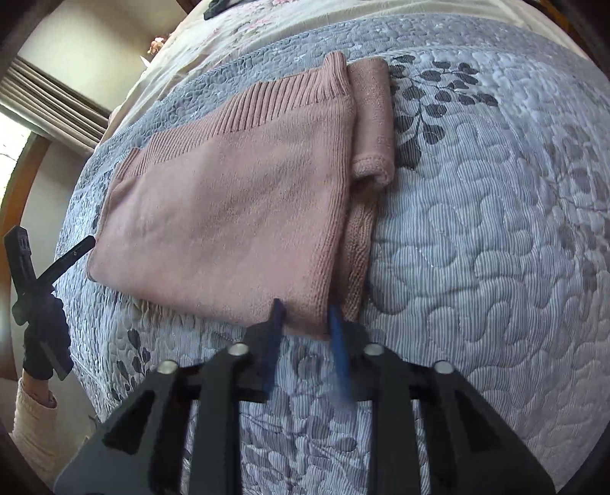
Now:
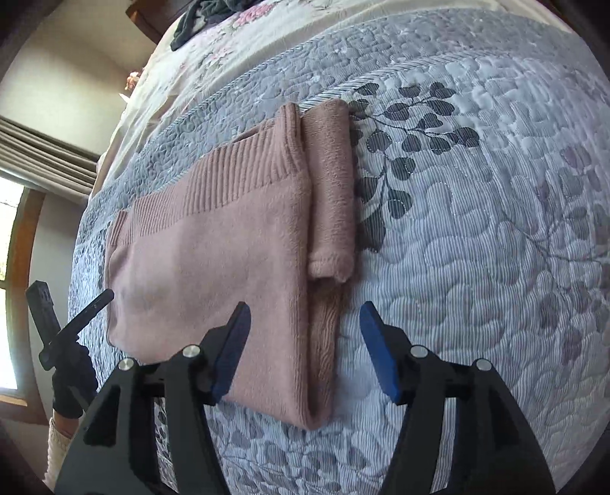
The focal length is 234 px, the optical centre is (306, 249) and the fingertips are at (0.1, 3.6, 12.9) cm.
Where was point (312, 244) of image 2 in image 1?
[356, 150]
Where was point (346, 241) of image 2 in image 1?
[389, 151]
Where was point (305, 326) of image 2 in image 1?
[343, 219]
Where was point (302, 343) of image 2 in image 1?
[339, 233]
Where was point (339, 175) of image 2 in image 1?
[382, 105]
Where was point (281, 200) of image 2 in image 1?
[327, 113]
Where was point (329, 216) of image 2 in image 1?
[374, 130]
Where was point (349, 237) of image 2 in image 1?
[391, 150]
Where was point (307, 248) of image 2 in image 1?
[351, 151]
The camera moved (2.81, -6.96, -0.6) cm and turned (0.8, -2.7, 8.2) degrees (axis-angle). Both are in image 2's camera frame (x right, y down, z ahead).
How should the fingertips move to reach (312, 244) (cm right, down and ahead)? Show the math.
Match in image 1: (356, 150)
Lens distortion: too large to triangulate
Estimated depth ≈ 15.8 cm
Right of the camera = (x − centre x) × depth / focal length = (312 − 306) × 15.8 / 234 = 0.4 cm
Down from the camera = (y − centre y) × depth / focal length = (244 − 249) × 15.8 / 234 = -0.3 cm
Offset = (right, down, depth) − fingertips = (0.4, -0.3, 15.8) − (0.1, 3.6, 12.9) = (0.3, -3.9, 2.9) cm
Would closing now pinch that exact spot? no
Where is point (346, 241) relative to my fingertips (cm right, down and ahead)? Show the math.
Match in image 1: (389, 151)
Lens distortion: too large to triangulate
Estimated depth ≈ 14.8 cm
Right of the camera = (x − centre x) × depth / focal length = (346 − 306) × 14.8 / 234 = 2.5 cm
Down from the camera = (y − centre y) × depth / focal length = (241 − 249) × 14.8 / 234 = -0.5 cm
Offset = (right, down, depth) − fingertips = (2.5, -0.5, 14.8) − (0.1, 3.6, 12.9) = (2.4, -4.1, 1.9) cm
Would closing now pinch that exact spot? no
